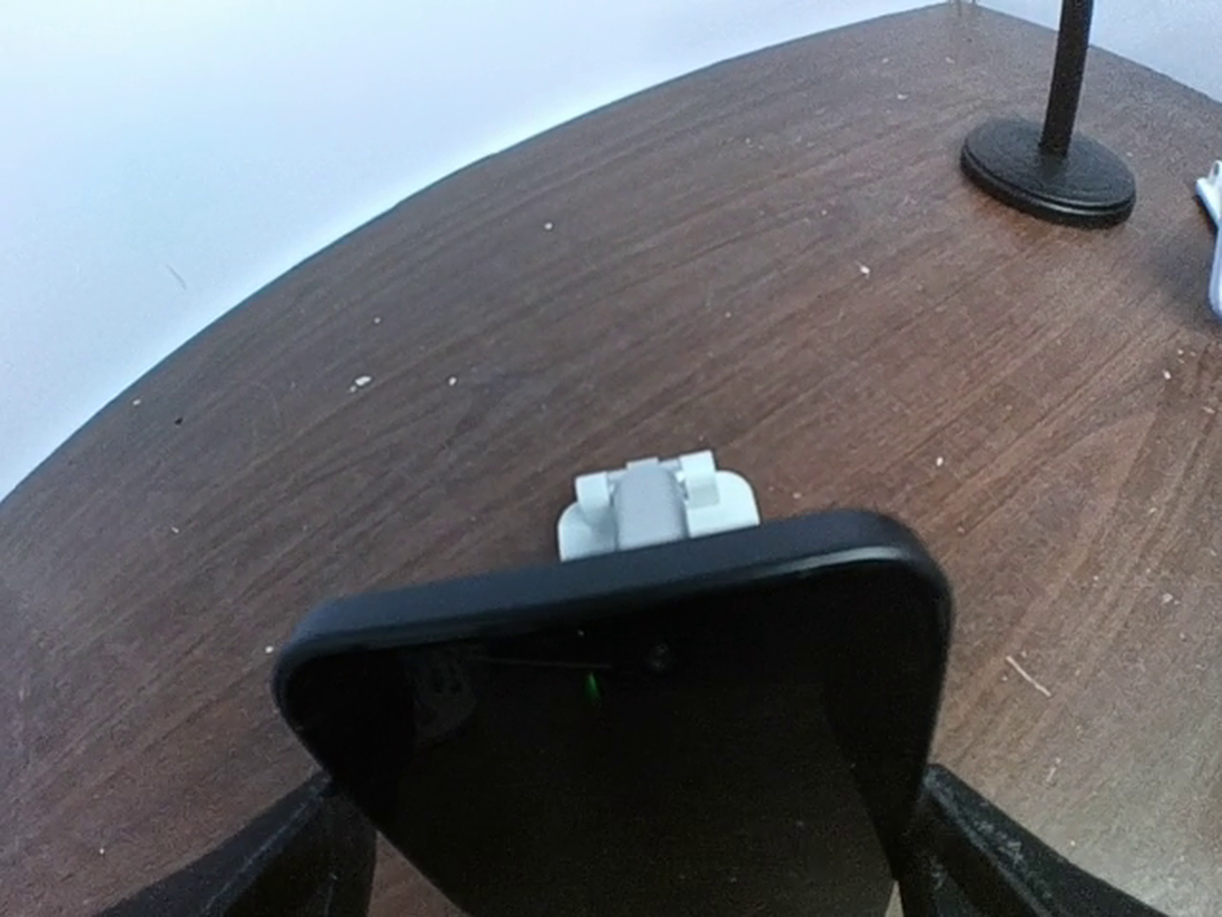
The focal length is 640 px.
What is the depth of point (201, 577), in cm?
25.3
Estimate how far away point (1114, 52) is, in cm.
42.9
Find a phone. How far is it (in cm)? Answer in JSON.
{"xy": [684, 726], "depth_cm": 6.4}
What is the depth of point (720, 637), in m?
0.058
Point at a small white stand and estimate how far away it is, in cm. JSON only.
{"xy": [652, 501], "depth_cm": 18.6}
